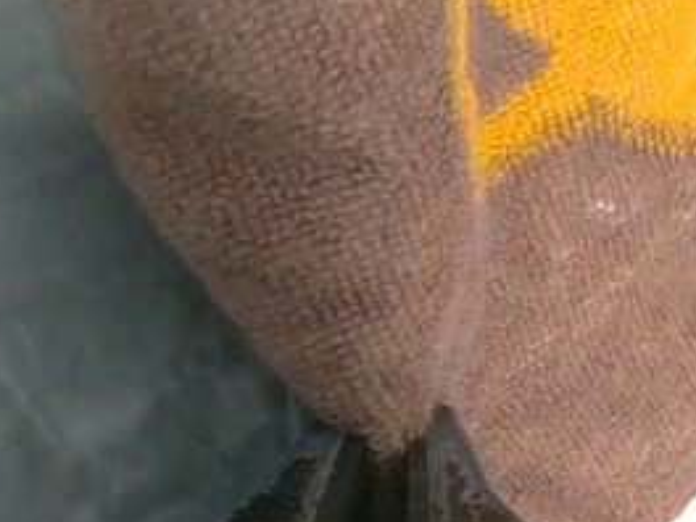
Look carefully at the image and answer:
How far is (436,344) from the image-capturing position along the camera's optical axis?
0.432 feet

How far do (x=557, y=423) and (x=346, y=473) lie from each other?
4.7 cm

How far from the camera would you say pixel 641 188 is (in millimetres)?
160

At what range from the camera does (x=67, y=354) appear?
130 mm

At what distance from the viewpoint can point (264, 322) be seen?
12.7 cm

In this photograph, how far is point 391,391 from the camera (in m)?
0.130

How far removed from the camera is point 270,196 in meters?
0.119

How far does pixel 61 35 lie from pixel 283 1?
0.029 metres

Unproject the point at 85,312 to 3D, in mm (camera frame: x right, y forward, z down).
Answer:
(-29, 131, 6)

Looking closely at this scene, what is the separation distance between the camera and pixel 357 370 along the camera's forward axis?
0.128 metres

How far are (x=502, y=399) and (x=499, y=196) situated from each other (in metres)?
0.027

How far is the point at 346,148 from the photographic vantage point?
0.117 meters

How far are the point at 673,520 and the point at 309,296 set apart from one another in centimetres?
8.4

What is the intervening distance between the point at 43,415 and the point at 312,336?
0.032 m

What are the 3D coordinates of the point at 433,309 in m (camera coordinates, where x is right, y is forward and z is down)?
(0.010, 0.129, 0.006)

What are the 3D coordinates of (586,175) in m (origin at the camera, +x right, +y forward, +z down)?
(0.033, 0.154, -0.012)

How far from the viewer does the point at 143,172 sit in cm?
12.1
